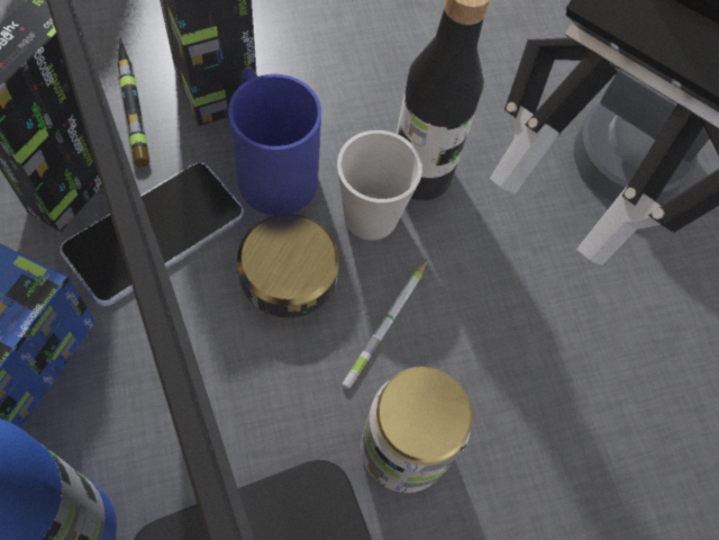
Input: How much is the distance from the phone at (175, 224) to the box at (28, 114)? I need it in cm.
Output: 16.0 centimeters
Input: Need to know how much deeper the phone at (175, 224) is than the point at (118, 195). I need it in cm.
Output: 42.5 centimeters
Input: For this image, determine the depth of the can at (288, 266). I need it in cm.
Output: 64.4 centimeters
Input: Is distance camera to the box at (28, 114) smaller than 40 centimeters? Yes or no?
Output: no
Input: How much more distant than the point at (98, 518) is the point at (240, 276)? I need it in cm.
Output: 11.3 centimeters
